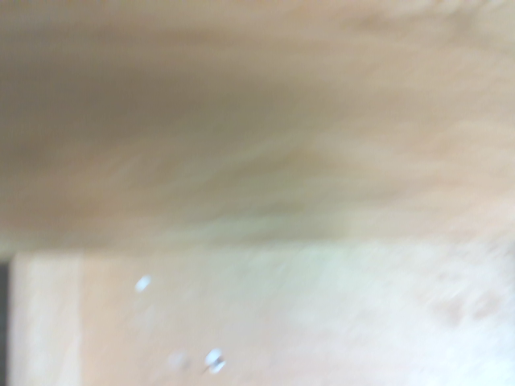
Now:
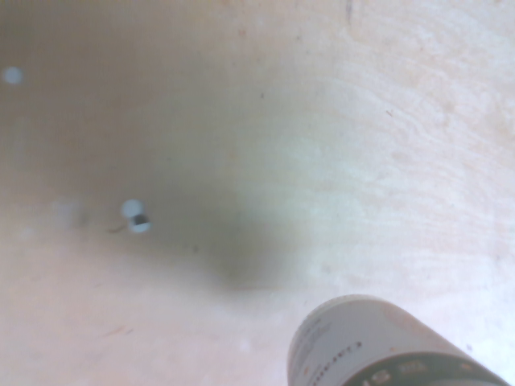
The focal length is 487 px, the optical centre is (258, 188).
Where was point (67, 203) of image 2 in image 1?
[178, 354]
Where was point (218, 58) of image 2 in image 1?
[257, 266]
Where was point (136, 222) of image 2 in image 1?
[218, 361]
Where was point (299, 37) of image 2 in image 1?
[301, 252]
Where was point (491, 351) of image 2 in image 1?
out of view
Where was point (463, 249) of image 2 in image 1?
[400, 369]
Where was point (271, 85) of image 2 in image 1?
[287, 280]
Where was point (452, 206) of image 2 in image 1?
[392, 344]
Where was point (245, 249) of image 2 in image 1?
[278, 375]
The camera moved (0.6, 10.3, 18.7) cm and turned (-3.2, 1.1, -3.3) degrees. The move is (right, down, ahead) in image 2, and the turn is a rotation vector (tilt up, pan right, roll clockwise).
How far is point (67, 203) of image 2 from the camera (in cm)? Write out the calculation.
In image 1: (178, 354)
Lens distortion: small
With the camera's turn undone = (178, 354) rotated by (3.2, -1.1, 3.3) degrees = (161, 320)
Parallax in y = 320 - 203 = 117 px
Pixels from centre = 320 - 188 = 132 px
Depth = (focal length × move down - pixels from centre × move ahead) / parallax = (487 × 10.3 - 132 × 18.7) / 117 = (5016.1 - 2468.4) / 117 = 2547.7 / 117 = 21.8 cm
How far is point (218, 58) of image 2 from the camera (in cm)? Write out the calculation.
In image 1: (257, 266)
Lens distortion: small
With the camera's turn undone = (257, 266) rotated by (3.2, -1.1, 3.3) degrees = (244, 238)
Parallax in y = 238 - 58 = 180 px
Pixels from centre = 238 - 188 = 50 px
Depth = (focal length × move down - pixels from centre × move ahead) / parallax = (487 × 10.3 - 50 × 18.7) / 180 = (5016.1 - 935) / 180 = 4081.1 / 180 = 22.7 cm
